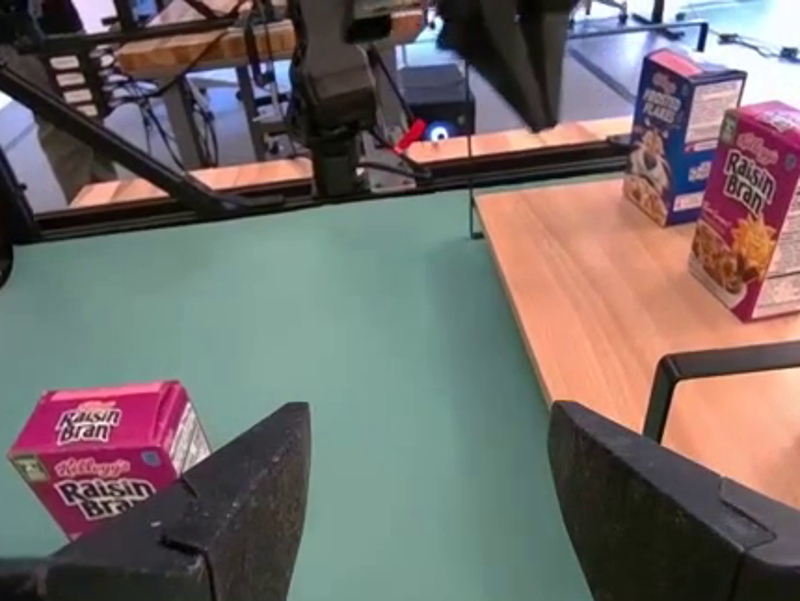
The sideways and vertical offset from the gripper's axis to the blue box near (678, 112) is 204 mm to the right and 50 mm up.
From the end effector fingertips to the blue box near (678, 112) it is 436 mm.
